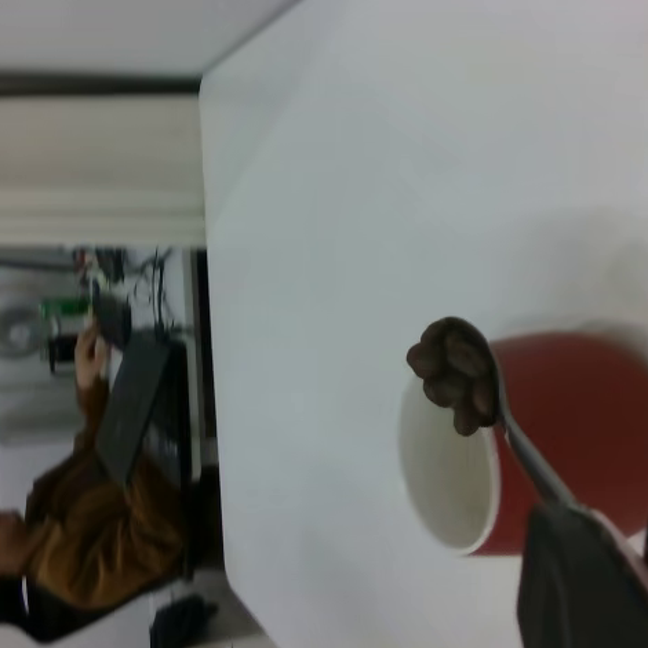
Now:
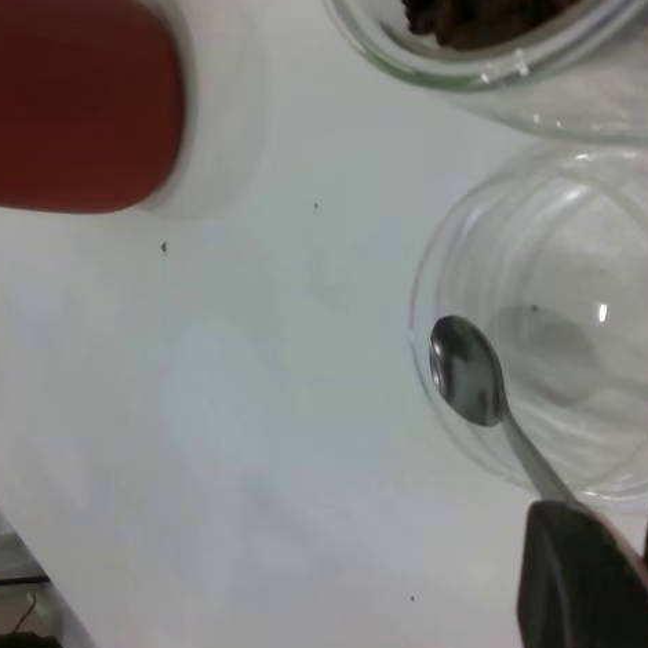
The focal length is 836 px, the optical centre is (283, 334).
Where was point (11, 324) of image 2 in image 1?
[436, 625]
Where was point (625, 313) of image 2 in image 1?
out of view
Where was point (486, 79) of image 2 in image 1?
out of view
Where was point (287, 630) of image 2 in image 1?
out of view
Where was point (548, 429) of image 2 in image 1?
out of view
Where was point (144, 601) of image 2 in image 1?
out of view
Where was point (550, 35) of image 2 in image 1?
out of view
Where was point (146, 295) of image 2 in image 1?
hidden
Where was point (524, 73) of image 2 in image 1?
out of view
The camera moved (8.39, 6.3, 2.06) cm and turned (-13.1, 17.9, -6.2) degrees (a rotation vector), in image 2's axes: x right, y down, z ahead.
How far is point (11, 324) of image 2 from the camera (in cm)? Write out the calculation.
Same point in image 1: (436, 625)
Lens distortion: small
Corrected for the turn = (436, 625) rotated by (13.1, -17.9, 6.2) degrees = (150, 422)
Parallax in x = 150 − 11 = 139 px
Pixels from centre = 150 − 283 = -133 px
Depth = (focal length × move right − pixels from centre × move ahead) / parallax = (836 × 8.39 − (-133) × 2.06) / 139 = (7014.04 − (-273.98)) / 139 = 7288.02 / 139 = 52.4 cm
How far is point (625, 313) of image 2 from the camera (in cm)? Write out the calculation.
Same point in image 1: out of view, so can't triangulate
Depth by eye ≈ 20.0 cm
